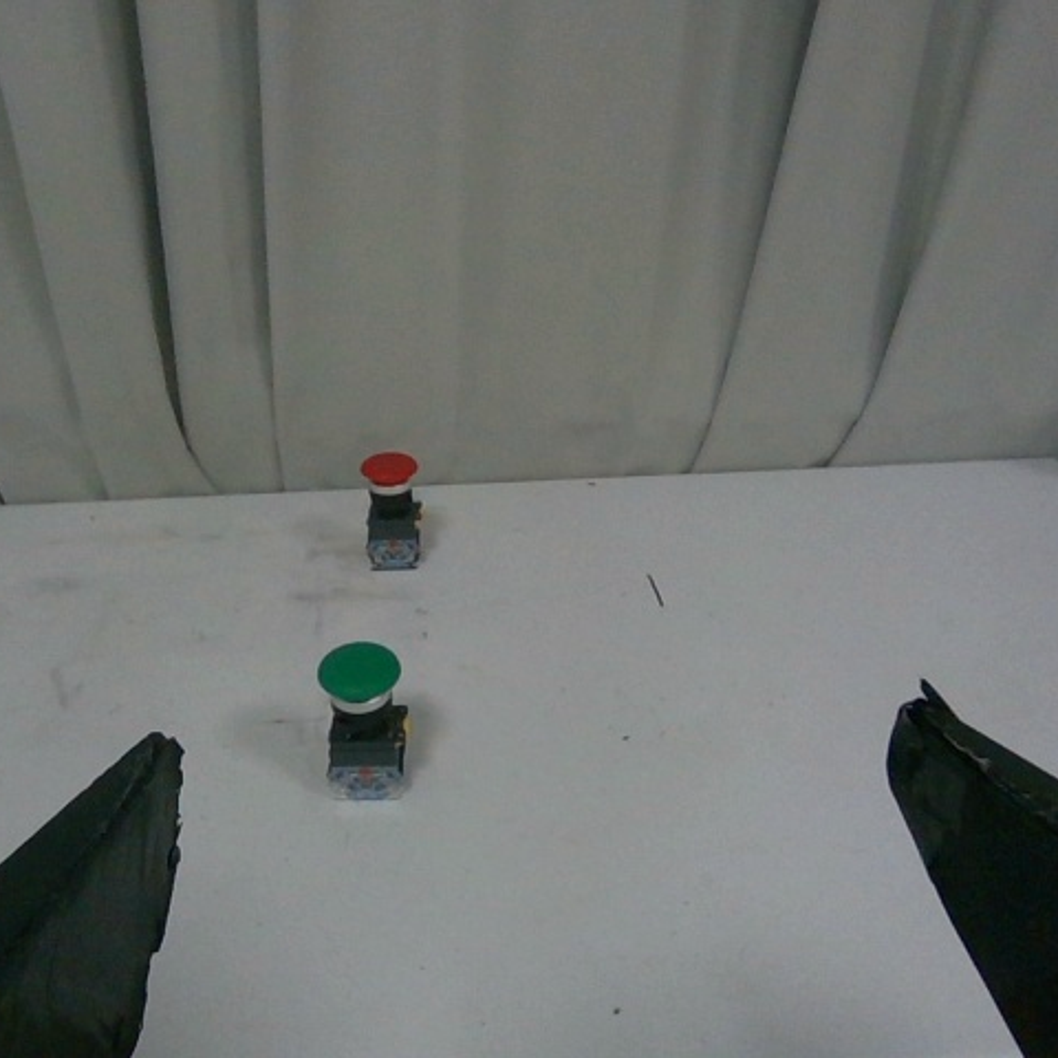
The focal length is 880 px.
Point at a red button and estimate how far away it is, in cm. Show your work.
Location: (389, 468)
Edges: (362, 469), (417, 469)
Apparent span = 417 − 362 = 55 px
True span ≈ 3.6 cm
Distance = focal length × true span ÷ apparent span = 880 × 3.6 ÷ 55 = 57.6 cm
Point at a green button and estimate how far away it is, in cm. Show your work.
Location: (358, 671)
Edges: (318, 672), (400, 672)
Apparent span = 400 − 318 = 82 px
True span ≈ 3.7 cm
Distance = focal length × true span ÷ apparent span = 880 × 3.7 ÷ 82 = 39.7 cm
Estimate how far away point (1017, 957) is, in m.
0.083
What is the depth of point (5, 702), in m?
0.502
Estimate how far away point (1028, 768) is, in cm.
8.5
